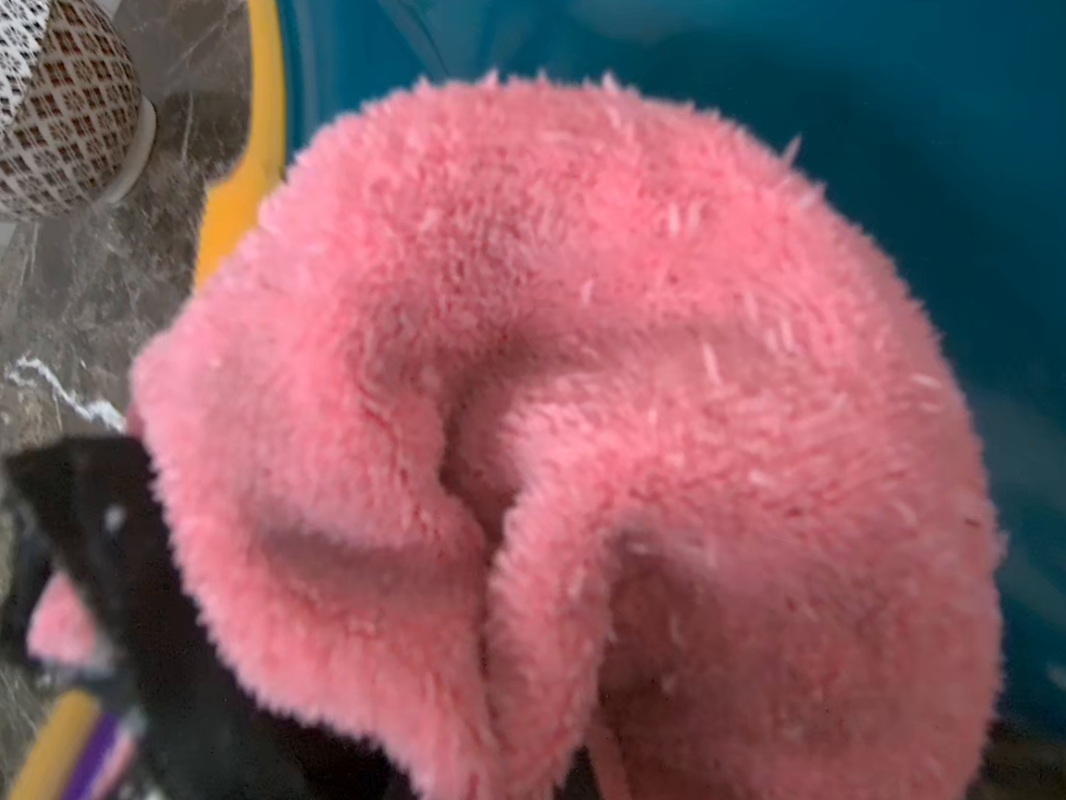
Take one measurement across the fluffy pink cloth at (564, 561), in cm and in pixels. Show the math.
Actual size: about 7.8 cm
Edges: (387, 754), (865, 236)
Size in the image = sqrt((865 - 387)^2 + (754 - 236)^2) = 705 px
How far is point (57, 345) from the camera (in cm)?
30.2
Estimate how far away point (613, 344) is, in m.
0.077
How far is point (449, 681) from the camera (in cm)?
7.0
